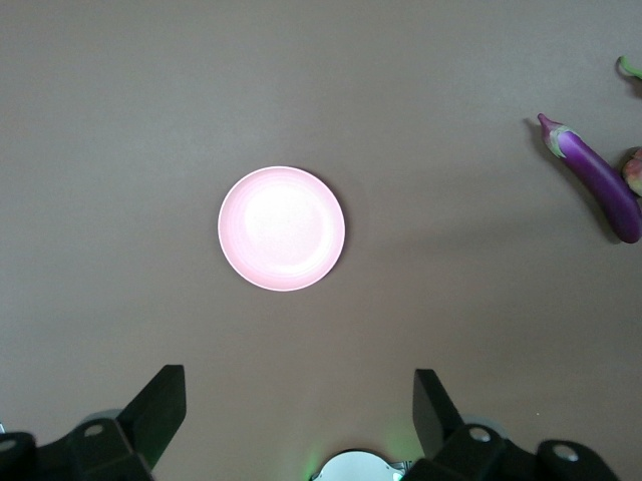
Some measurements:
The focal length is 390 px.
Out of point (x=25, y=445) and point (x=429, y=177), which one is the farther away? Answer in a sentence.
Comparing point (x=25, y=445) with point (x=429, y=177), the object at greater depth is point (x=429, y=177).
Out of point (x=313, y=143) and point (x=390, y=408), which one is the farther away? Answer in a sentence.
Comparing point (x=313, y=143) with point (x=390, y=408), the object at greater depth is point (x=390, y=408).
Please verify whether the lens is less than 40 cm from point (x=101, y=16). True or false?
false
